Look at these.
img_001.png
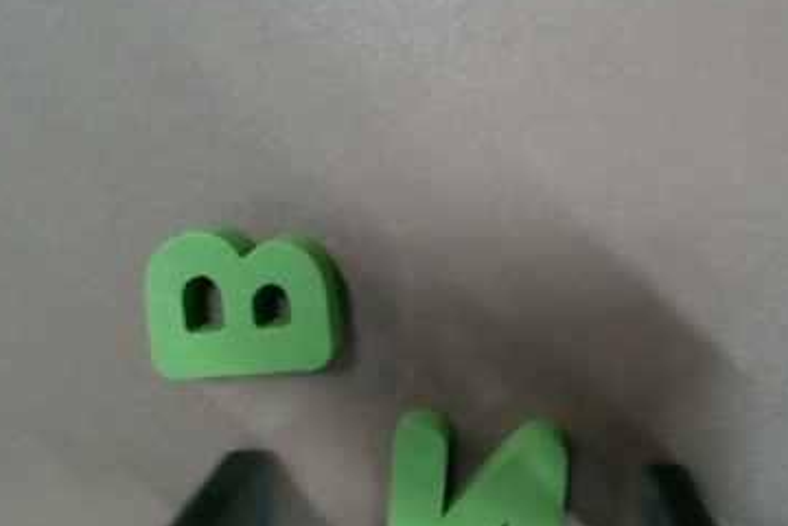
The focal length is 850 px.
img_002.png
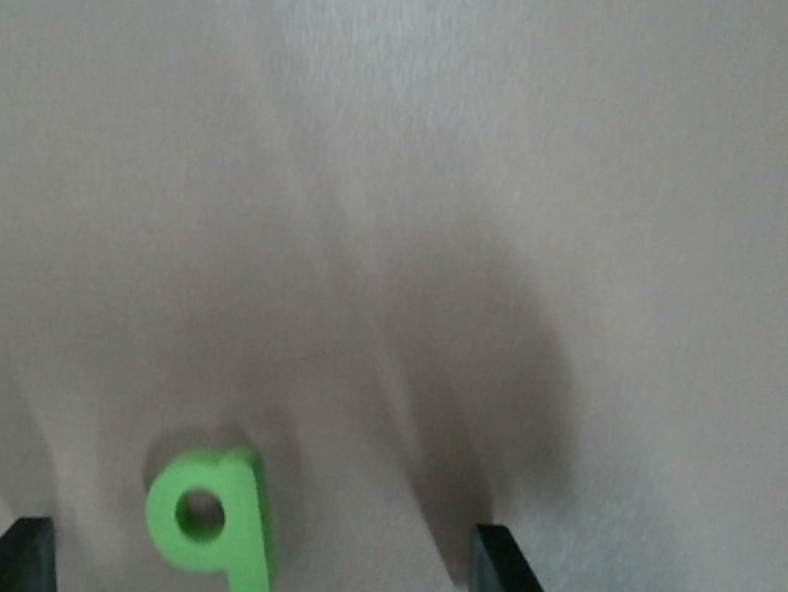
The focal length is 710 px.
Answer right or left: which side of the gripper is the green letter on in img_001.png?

right

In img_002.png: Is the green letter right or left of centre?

left

